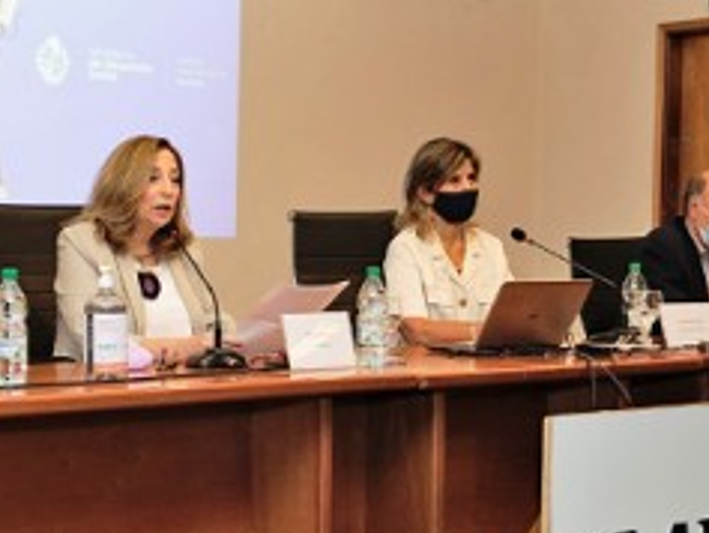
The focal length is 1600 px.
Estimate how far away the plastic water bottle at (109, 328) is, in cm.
267.2
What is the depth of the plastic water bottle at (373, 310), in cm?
305.1
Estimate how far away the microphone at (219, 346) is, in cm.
283.8
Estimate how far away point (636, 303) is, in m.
3.56
